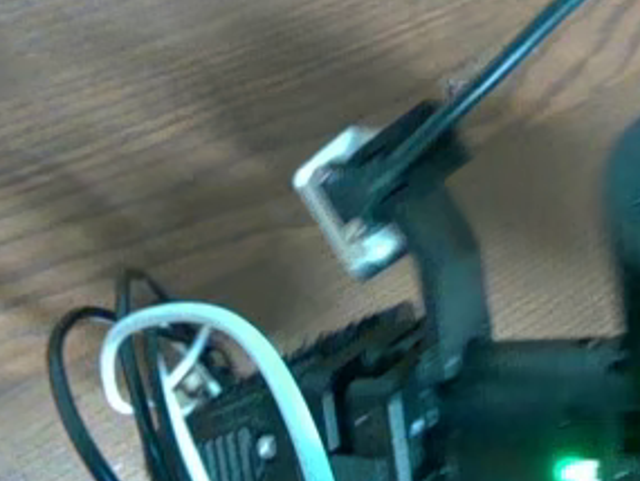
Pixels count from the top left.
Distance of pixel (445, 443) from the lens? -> 20 cm
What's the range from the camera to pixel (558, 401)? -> 19 cm
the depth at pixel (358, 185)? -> 21 cm
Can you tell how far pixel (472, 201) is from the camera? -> 43 cm
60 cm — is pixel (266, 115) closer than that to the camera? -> yep
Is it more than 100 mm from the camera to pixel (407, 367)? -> yep
